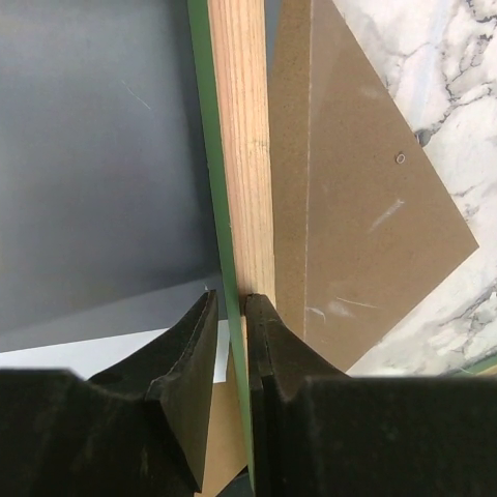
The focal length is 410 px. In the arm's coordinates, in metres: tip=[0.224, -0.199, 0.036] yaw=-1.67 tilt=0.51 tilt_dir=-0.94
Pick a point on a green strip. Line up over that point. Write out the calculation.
Green strip: at (202, 46)
Spot straight below the gripper: (223, 285)
Offset right in the picture: about -0.004 m
Offset up in the picture: about 0.084 m
Picture right, in the arm's axes = (cos(yaw), sin(yaw)) = (cos(-1.67), sin(-1.67)) = (-0.099, -0.995)
Picture up, in the arm's axes = (-sin(yaw), cos(yaw)) = (0.995, -0.099)
Move = offset right * picture right + offset up * picture up = -0.004 * (-0.099, -0.995) + 0.084 * (0.995, -0.099) = (0.084, -0.004) m
New position = tip + move = (0.224, -0.199) + (0.084, -0.004) = (0.308, -0.203) m
Length of the move = sqrt(0.084^2 + (-0.004)^2) = 0.084 m
Already lined up (within 0.02 m)? 0.084 >= 0.02, so no
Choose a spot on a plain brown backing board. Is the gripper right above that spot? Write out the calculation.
Plain brown backing board: at (354, 135)
Spot straight below the gripper: (223, 285)
Offset right in the picture: about 0.057 m
Offset up in the picture: about 0.051 m
Picture right, in the arm's axes = (cos(yaw), sin(yaw)) = (cos(-1.67), sin(-1.67)) = (-0.099, -0.995)
Picture up, in the arm's axes = (-sin(yaw), cos(yaw)) = (0.995, -0.099)
Move = offset right * picture right + offset up * picture up = 0.057 * (-0.099, -0.995) + 0.051 * (0.995, -0.099) = (0.045, -0.062) m
New position = tip + move = (0.224, -0.199) + (0.045, -0.062) = (0.269, -0.261) m
Length of the move = sqrt(0.045^2 + (-0.062)^2) = 0.077 m
Lined up (within 0.02 m)? 0.077 >= 0.02, so no
